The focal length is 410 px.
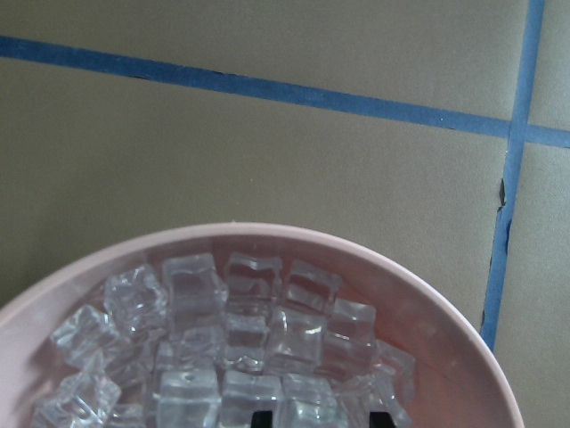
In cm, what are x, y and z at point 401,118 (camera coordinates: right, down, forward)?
(6.3, -5.2, 22.6)

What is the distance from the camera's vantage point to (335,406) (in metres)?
0.166

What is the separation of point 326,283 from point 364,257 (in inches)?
2.07

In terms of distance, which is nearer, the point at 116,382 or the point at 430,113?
the point at 116,382

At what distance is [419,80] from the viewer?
22.6cm

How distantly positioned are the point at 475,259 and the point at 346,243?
0.465 ft

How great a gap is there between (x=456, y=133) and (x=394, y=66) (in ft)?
0.167

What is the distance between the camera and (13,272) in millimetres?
203

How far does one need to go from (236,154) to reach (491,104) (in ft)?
0.480

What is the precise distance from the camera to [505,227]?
0.238 meters

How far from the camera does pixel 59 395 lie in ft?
0.531

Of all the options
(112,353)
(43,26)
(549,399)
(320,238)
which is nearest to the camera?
(320,238)

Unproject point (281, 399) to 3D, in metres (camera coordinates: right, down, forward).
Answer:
(-0.002, 0.074, 0.164)

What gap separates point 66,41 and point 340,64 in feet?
0.453

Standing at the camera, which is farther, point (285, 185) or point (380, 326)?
point (285, 185)

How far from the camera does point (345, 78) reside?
8.69 inches

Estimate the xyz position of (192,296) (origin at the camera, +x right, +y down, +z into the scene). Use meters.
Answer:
(-0.038, 0.034, 0.167)

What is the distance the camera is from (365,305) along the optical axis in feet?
0.586

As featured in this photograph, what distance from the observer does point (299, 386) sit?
0.170 meters

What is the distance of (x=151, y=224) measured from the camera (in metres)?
0.211

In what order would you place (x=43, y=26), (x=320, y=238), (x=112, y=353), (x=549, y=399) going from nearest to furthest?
(x=320, y=238) < (x=112, y=353) < (x=43, y=26) < (x=549, y=399)

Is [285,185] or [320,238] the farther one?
[285,185]

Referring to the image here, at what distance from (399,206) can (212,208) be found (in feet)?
0.335
